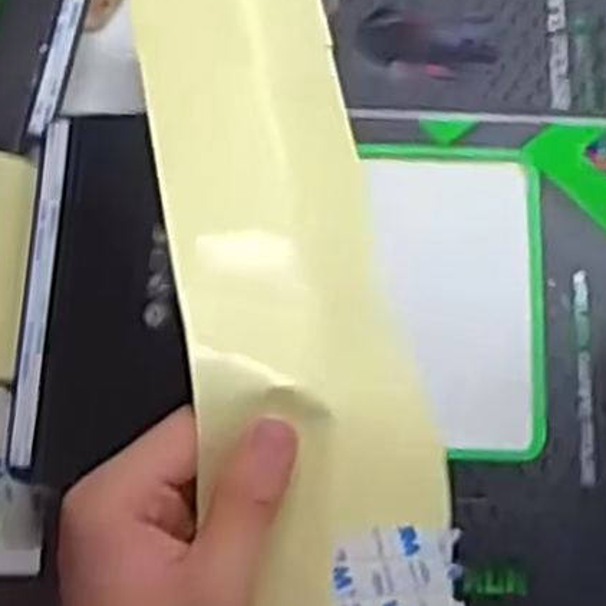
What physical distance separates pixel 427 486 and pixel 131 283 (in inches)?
5.65

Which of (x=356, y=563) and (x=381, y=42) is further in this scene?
(x=381, y=42)

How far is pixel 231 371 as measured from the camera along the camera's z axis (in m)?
0.390

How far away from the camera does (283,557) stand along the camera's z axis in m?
0.398

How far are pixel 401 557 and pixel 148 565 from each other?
0.090 metres

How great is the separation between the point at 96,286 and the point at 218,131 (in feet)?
0.272

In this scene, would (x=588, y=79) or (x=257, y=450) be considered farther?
(x=588, y=79)

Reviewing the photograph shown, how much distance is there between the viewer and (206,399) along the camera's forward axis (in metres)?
0.388

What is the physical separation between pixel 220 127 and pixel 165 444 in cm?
12.9

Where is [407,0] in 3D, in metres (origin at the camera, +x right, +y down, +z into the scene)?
(0.046, -0.134, 0.499)

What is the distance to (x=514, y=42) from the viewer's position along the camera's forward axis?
48.8 cm

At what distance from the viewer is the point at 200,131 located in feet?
1.433

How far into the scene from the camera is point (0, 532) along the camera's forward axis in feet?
1.601

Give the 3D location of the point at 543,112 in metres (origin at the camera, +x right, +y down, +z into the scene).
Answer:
(0.101, -0.080, 0.475)

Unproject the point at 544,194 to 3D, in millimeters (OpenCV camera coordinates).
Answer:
(97, -44, 458)

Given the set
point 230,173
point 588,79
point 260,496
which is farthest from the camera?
point 588,79

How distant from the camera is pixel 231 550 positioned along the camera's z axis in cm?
37.4

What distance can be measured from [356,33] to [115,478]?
22.2 centimetres

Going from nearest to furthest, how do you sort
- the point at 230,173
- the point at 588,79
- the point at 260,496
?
the point at 260,496, the point at 230,173, the point at 588,79

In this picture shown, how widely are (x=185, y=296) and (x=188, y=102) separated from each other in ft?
0.284

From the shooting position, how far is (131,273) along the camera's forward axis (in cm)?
46.4

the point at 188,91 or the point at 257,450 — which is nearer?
the point at 257,450

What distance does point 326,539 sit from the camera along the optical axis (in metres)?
0.396
